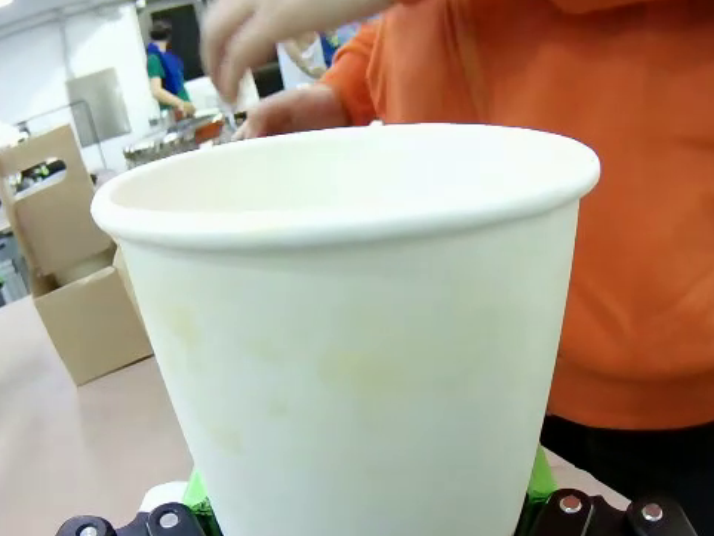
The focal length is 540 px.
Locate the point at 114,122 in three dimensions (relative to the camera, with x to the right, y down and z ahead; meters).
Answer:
(-2.810, -1.731, 5.717)

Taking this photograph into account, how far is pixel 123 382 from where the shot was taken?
42.7 cm

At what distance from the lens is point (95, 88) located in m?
5.512

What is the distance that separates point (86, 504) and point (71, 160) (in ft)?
1.083

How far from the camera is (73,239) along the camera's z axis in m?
0.494

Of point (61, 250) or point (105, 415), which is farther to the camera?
point (61, 250)

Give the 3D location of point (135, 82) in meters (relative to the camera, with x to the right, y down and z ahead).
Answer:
(-2.582, -2.213, 5.732)

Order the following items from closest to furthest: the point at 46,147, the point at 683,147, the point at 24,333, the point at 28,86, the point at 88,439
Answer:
the point at 683,147 < the point at 88,439 < the point at 46,147 < the point at 24,333 < the point at 28,86

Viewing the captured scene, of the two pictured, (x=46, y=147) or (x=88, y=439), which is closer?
(x=88, y=439)

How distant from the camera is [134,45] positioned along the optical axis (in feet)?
18.429

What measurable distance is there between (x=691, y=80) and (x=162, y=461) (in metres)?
0.381

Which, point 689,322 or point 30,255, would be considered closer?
point 689,322

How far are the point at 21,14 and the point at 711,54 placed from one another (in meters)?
6.361

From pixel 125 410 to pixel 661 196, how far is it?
0.393m

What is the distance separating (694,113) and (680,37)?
0.040 meters

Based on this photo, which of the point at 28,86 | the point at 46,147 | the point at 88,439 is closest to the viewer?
the point at 88,439

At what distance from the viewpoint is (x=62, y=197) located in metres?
0.474

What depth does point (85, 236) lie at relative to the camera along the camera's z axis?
50.0 cm

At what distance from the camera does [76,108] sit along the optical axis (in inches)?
214.63

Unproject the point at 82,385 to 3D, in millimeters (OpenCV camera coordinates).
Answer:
(-249, 105, 437)

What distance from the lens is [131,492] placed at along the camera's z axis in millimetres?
292

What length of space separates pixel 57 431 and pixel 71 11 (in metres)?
6.456

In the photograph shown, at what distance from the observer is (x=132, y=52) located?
5.633 m
